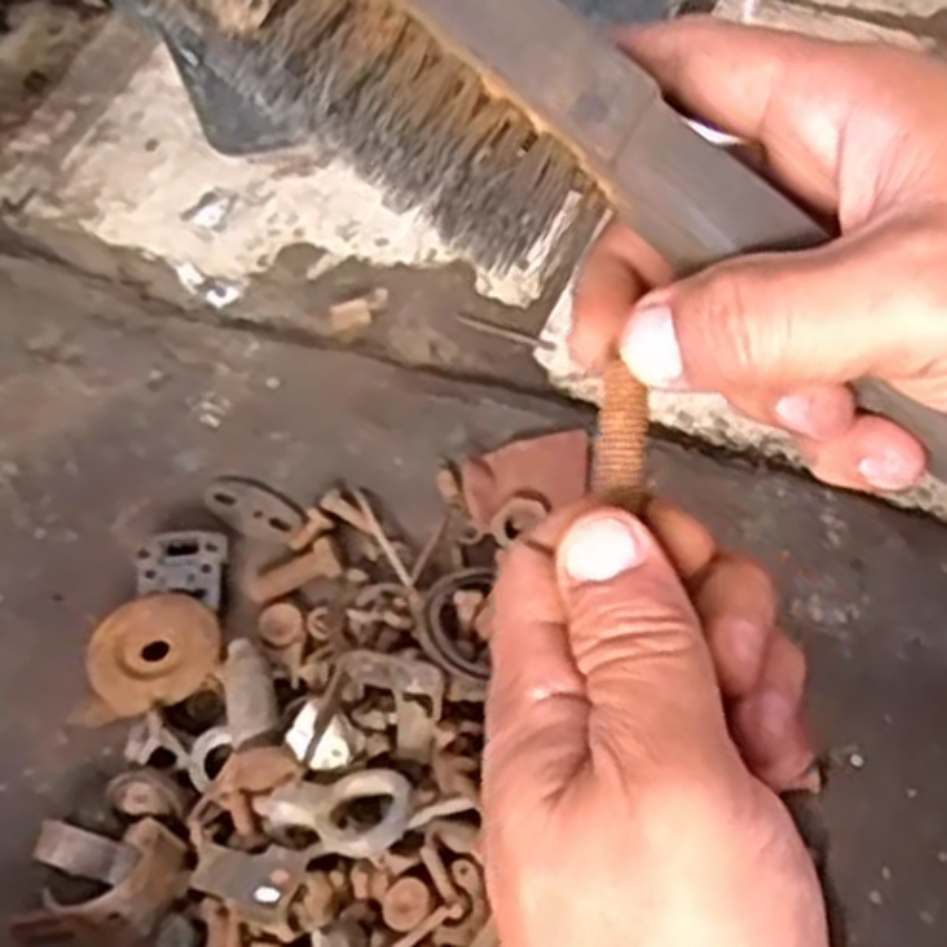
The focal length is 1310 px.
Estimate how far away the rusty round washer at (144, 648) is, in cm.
74.6
